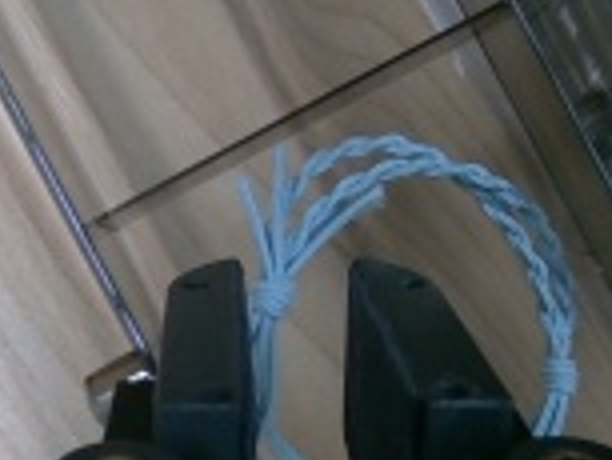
Input: How far away does point <18, 70> sit from the point where this was shot? Roughly is fine.
Output: 16 cm
Input: distance from camera to point <410, 142>? Roughly is fine.
Output: 17 cm
Input: Depth of point <378, 34> from the viewer? Roughly is fine.
Output: 17 cm
